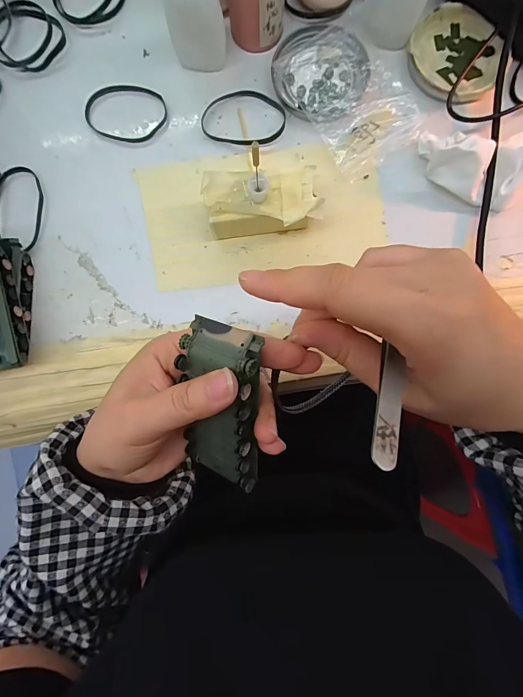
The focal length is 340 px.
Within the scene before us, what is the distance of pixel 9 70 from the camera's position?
0.952 ft

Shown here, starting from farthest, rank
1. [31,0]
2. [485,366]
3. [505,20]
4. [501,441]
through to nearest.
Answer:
1. [31,0]
2. [505,20]
3. [501,441]
4. [485,366]

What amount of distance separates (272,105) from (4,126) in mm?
228

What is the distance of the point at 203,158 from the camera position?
0.931 feet

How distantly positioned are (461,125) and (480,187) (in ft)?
0.18

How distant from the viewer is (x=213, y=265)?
27.7 cm

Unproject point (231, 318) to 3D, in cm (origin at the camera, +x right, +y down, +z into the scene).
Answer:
(-2.5, -2.5, 27.3)

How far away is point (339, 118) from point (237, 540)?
39.2 centimetres

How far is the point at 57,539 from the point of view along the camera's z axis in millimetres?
204

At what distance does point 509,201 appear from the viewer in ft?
0.88

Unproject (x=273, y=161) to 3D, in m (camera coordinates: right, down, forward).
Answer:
(0.010, -0.156, 0.279)

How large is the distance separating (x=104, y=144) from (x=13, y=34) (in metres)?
0.13

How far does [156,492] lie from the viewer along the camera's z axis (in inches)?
8.47

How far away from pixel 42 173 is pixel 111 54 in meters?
0.12

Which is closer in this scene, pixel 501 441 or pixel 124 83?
pixel 501 441

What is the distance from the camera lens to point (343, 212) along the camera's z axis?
277 mm

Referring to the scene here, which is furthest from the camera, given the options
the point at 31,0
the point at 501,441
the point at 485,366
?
the point at 31,0

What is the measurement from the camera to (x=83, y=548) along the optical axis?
210mm

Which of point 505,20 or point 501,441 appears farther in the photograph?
point 505,20

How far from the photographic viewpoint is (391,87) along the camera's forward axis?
0.893 feet

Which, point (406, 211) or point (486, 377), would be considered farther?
point (406, 211)

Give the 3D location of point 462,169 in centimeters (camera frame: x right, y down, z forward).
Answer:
(15.5, -13.8, 26.0)

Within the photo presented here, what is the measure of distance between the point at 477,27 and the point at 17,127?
1.297 ft
